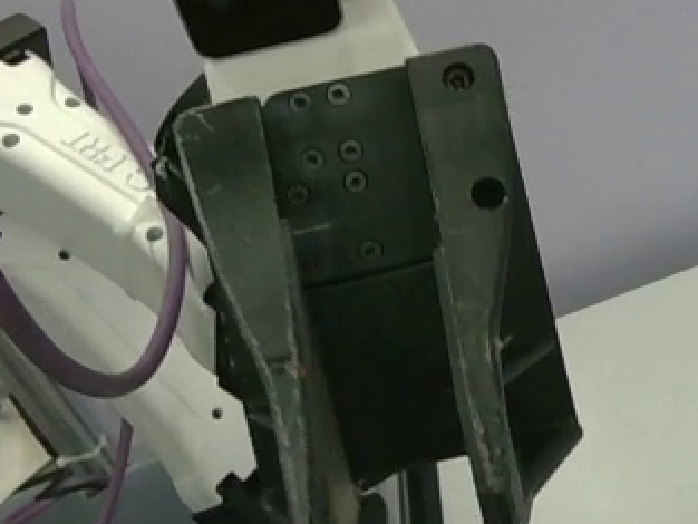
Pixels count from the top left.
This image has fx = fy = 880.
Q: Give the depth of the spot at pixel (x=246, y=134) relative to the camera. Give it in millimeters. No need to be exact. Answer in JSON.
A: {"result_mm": 206}
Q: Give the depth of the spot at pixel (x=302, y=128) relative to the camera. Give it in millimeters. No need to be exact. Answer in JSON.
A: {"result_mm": 218}
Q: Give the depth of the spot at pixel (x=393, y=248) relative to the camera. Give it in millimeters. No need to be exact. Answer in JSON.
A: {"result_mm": 215}
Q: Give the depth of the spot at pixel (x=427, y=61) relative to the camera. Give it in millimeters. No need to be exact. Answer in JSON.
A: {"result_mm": 204}
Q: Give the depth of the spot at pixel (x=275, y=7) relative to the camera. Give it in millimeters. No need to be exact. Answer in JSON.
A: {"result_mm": 226}
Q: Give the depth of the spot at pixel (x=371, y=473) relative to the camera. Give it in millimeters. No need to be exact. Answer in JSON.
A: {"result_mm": 216}
